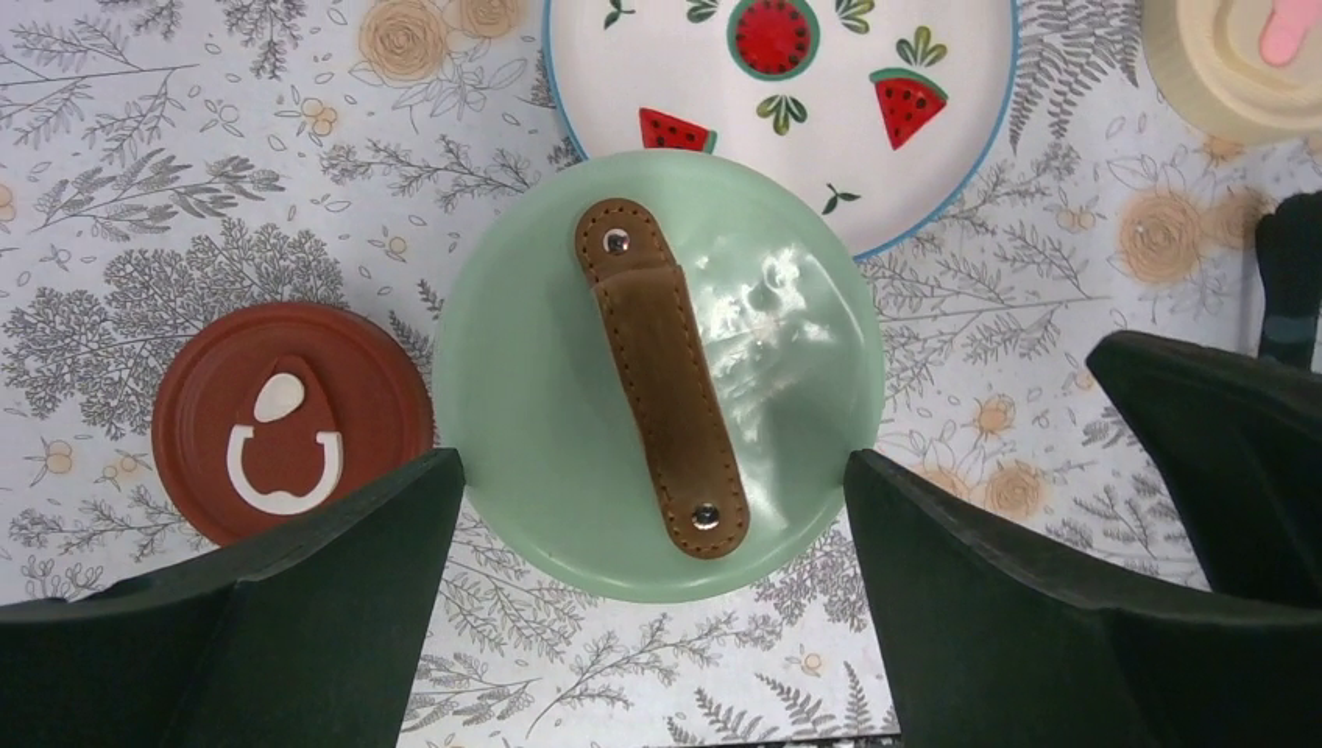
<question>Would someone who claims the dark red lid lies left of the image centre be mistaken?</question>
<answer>no</answer>
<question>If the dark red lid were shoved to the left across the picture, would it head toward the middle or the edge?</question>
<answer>the edge</answer>
